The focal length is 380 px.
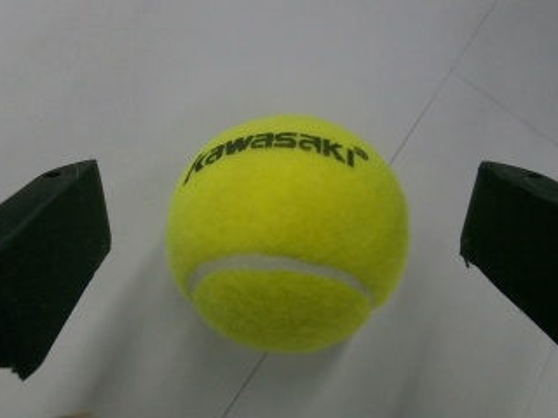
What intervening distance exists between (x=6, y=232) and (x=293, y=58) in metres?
0.14

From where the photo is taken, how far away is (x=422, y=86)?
0.17 metres

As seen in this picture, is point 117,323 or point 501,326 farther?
point 501,326

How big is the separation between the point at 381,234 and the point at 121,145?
0.336 feet

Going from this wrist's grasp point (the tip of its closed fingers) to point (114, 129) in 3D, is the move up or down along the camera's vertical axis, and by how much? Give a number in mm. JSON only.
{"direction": "up", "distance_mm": 26}

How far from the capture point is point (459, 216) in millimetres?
159

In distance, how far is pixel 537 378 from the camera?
147 mm

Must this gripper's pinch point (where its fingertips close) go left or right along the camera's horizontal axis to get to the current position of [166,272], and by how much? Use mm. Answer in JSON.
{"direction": "left", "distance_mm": 39}

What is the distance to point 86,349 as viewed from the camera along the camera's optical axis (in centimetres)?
11.9

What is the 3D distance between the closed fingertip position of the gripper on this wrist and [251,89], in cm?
6.7

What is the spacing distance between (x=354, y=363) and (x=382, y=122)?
0.322 ft

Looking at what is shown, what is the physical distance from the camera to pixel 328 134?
8.8 cm

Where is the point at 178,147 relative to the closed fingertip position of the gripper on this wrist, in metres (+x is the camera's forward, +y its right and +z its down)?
(0.036, -0.038, -0.019)

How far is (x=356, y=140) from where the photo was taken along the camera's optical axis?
93 mm

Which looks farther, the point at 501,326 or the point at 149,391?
the point at 501,326

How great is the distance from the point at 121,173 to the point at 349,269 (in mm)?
96

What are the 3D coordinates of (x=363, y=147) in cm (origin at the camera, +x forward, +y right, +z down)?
(9.2, 2.0, -1.5)

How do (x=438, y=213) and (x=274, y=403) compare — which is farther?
(x=438, y=213)

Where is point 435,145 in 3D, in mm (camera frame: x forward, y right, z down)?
(167, 67, -28)

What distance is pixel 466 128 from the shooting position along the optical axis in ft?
0.56

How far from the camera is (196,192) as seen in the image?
0.09m

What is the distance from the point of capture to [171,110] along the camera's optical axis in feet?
0.48

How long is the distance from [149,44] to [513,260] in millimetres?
148

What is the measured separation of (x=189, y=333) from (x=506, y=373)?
11.9 centimetres

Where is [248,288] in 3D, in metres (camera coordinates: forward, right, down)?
(0.080, -0.007, 0.017)
